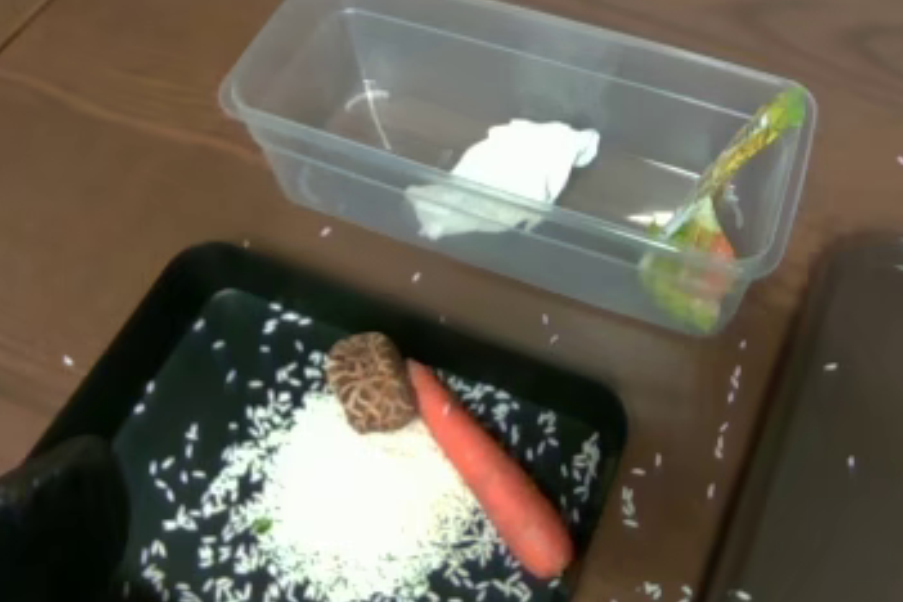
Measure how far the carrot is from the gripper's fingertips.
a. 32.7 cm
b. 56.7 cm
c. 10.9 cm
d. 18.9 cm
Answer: a.
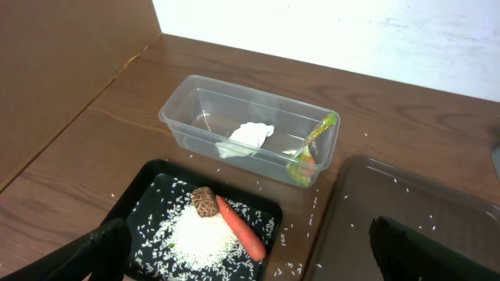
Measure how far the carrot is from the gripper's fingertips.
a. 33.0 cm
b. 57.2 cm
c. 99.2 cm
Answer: a.
